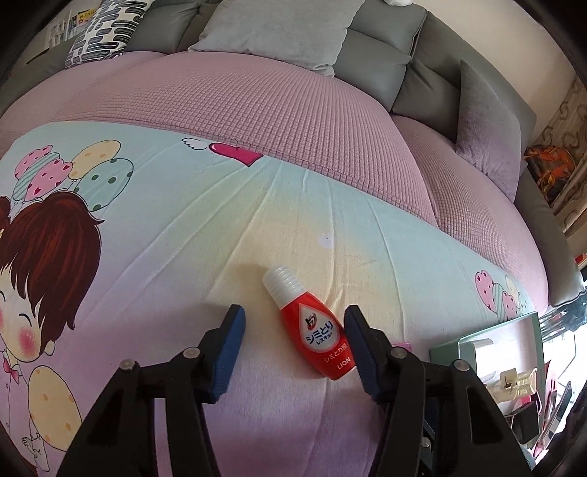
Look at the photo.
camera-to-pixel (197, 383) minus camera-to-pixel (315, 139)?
about -7.4 inches
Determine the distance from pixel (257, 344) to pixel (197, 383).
about 2.1 inches
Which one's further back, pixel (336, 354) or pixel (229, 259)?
pixel (229, 259)
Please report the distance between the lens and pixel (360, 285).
about 6.1 inches
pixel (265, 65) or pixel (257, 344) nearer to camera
pixel (257, 344)
